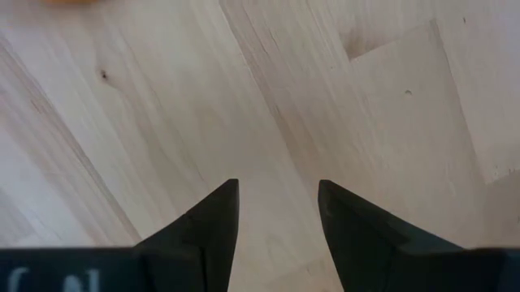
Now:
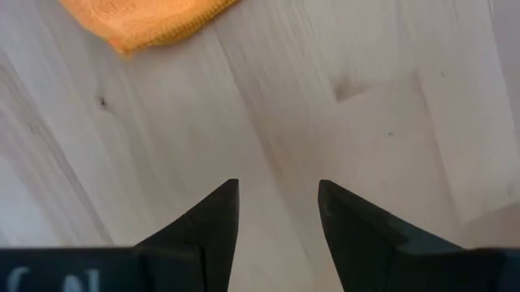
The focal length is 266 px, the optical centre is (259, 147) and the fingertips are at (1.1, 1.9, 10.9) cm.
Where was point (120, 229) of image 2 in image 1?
[139, 215]
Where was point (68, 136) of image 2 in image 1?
[74, 114]
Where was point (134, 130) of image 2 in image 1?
[139, 105]
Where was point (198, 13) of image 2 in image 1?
out of view
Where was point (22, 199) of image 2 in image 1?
[37, 181]
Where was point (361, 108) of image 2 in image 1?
[376, 66]
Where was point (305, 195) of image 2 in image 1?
[321, 167]
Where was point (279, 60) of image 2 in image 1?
[284, 18]
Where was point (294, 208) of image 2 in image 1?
[309, 181]
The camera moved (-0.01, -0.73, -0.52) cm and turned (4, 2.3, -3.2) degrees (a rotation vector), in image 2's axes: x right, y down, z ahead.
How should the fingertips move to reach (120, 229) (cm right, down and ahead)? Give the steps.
Match in image 1: (139, 215)
Lens distortion: small
Without the rotation = (139, 215) rotated by (-4, -2.3, 3.2) degrees = (119, 229)
Shift in x = 119 − 120 = -1 px, too small to triangulate
Depth ≈ 14.1 cm
Right of the camera ≈ -7.5 cm
Down from the camera ≈ 4.5 cm
From the fingertips = (right, down, depth) − fingertips = (-7.5, 4.5, 14.1) − (1.1, 1.9, 10.9) = (-8.6, 2.6, 3.2) cm
Would the fingertips close on that exact spot? no
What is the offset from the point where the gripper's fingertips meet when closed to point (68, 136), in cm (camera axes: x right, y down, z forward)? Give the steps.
Match in image 1: (74, 114)
Lens distortion: small
Without the rotation = (74, 114) rotated by (-4, -2.3, 3.2) degrees = (61, 121)
Shift in y = 121 − 136 = -15 px
Pixels from centre = 121 − 147 = -26 px
Depth = (focal length × move down − pixels from centre × move ahead) / shift = (266 × (-0.73) − (-26) × (-0.52)) / (-15) = (-194.18 − 13.52) / (-15) = -207.7 / (-15) = 13.8 cm
Right of the camera = (x − centre x) × depth / focal length = (68 − 259) × 13.8 / 266 = -9.9 cm
Down from the camera = (y − centre y) × depth / focal length = (136 − 147) × 13.8 / 266 = -0.6 cm
From the fingertips = (right, down, depth) − fingertips = (-9.9, -0.6, 13.8) − (1.1, 1.9, 10.9) = (-11.0, -2.5, 2.9) cm
Would the fingertips close on that exact spot? no
